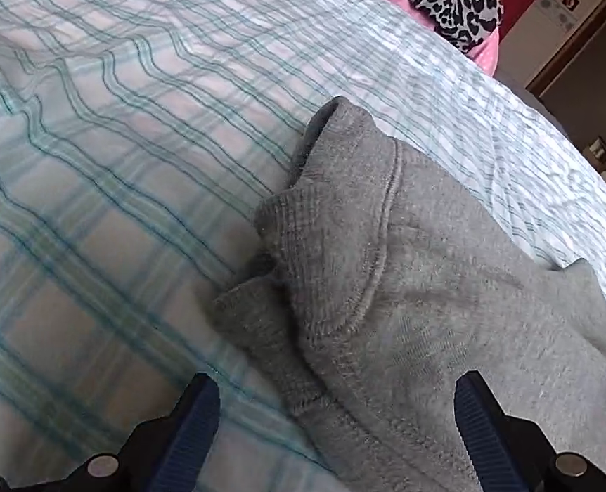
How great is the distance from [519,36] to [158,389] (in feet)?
13.725

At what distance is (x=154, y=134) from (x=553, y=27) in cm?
425.9

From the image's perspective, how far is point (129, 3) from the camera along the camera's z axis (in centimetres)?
25.5

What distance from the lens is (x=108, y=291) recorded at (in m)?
0.118

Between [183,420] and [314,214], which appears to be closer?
[183,420]

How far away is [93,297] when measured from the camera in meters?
0.114

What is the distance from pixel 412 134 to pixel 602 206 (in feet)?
1.744

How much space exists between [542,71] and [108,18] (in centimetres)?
432.6

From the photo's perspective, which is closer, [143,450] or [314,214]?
[143,450]

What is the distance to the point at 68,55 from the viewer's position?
180 millimetres

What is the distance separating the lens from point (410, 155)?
0.215 metres

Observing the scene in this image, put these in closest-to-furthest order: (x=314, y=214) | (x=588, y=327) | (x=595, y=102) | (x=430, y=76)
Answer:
(x=314, y=214)
(x=588, y=327)
(x=430, y=76)
(x=595, y=102)

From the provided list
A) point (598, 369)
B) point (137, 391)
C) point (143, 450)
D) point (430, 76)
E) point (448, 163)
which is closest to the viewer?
point (143, 450)

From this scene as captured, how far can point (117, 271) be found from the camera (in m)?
0.123

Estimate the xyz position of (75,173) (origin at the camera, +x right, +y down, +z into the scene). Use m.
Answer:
(-0.078, -0.025, 0.133)

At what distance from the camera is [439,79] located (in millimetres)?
572

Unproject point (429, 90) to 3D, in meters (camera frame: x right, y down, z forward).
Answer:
(0.157, -0.199, 0.507)

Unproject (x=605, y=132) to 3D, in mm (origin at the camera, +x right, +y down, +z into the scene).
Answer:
(3004, -1192, 3475)

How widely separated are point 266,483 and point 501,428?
7.0cm

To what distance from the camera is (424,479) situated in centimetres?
11.9

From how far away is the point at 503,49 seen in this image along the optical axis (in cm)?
333.3

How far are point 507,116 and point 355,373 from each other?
0.652 meters

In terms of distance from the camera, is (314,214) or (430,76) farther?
(430,76)
